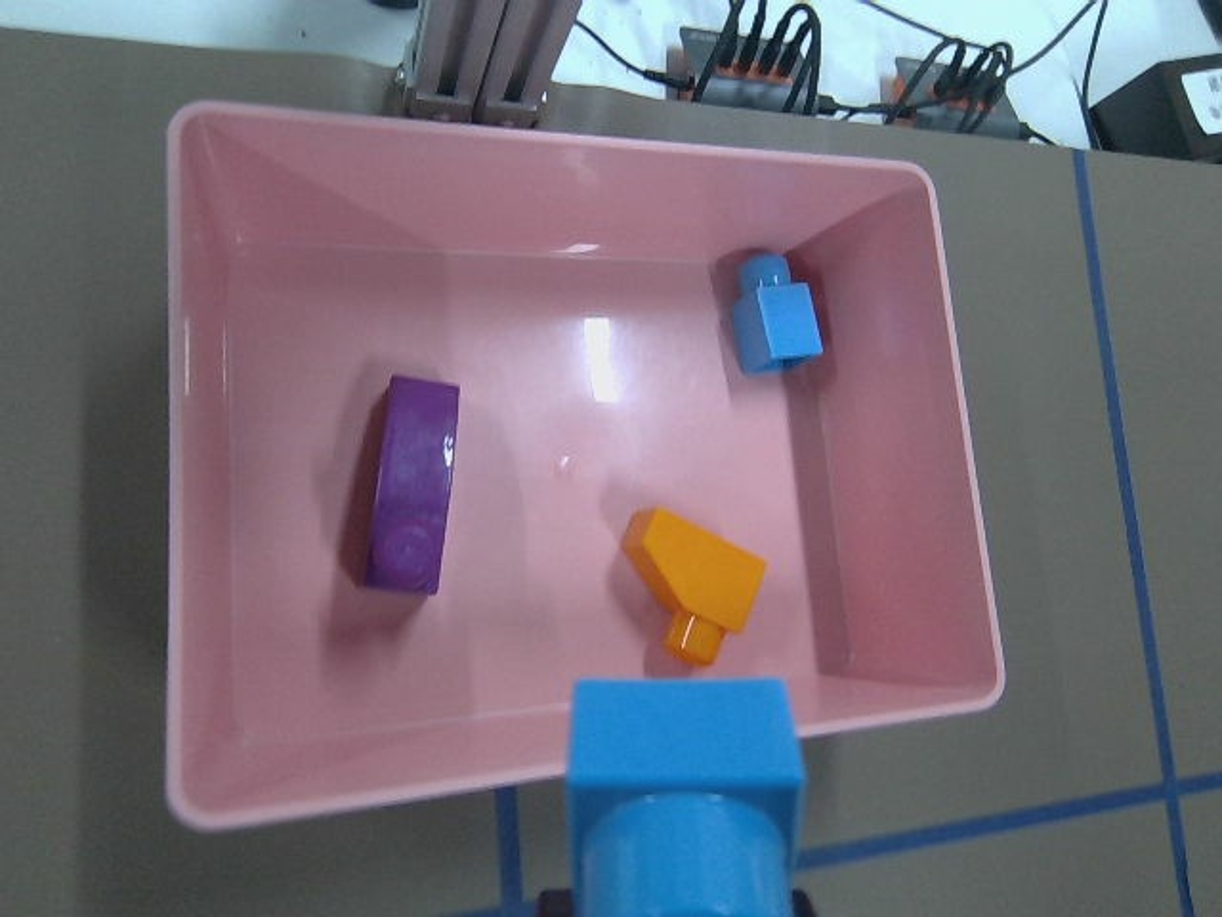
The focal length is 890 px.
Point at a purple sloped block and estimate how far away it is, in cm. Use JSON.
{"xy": [422, 409], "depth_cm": 39.3}
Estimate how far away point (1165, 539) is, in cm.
55.4
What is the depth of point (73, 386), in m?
0.378
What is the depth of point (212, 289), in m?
0.370
